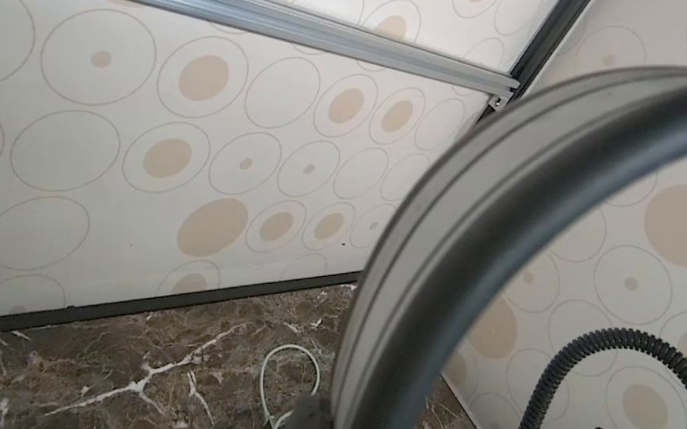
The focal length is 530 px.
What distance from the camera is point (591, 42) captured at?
81.7 cm

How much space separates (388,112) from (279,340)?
35.6 centimetres

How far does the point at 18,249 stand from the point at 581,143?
67.3cm

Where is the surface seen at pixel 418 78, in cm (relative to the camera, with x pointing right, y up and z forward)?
(11.3, 19.4, 77.1)

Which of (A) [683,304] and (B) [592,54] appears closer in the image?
(A) [683,304]

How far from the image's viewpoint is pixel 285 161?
0.745 meters

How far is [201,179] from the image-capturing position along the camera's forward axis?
686 mm

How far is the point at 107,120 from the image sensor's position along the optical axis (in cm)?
55.0

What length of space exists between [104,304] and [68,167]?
224 millimetres

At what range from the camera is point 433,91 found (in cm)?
80.8

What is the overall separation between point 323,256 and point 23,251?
485mm

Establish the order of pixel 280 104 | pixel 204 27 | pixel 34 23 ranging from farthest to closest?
pixel 280 104, pixel 204 27, pixel 34 23

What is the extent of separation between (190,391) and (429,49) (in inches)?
20.57

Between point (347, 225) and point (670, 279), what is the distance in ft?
1.616

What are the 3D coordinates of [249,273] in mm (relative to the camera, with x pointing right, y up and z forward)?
(-153, -82, 882)

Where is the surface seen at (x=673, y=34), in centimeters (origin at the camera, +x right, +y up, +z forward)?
(48.0, 24.8, 73.7)

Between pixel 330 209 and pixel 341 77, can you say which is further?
pixel 330 209

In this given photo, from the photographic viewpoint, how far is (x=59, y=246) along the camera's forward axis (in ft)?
2.092

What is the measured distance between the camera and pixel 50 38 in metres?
0.458

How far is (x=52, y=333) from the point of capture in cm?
64.5

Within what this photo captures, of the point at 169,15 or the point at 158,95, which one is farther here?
the point at 158,95

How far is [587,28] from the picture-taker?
2.694ft

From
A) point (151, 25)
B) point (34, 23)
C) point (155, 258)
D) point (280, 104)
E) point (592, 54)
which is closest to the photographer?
point (34, 23)
